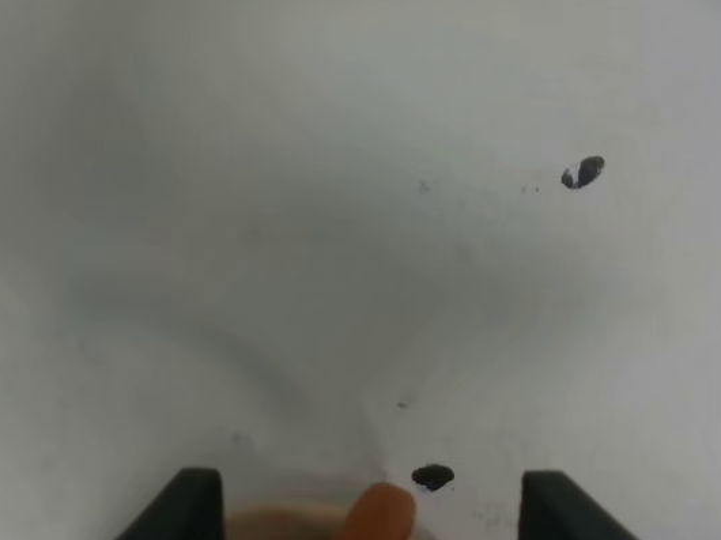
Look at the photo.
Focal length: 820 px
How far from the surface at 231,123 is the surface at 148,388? 2.5 inches
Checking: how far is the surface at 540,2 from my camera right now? 6.9 inches
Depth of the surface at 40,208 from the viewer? 7.7 inches
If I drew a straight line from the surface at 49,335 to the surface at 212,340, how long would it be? 1.5 inches
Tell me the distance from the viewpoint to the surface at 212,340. 7.4 inches
